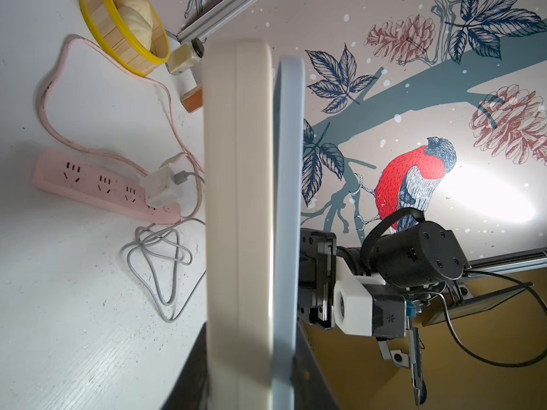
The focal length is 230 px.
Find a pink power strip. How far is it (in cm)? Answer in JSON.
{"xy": [64, 177], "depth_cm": 28.0}
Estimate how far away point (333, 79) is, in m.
0.723
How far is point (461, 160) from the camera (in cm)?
68.6
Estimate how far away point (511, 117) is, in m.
0.625
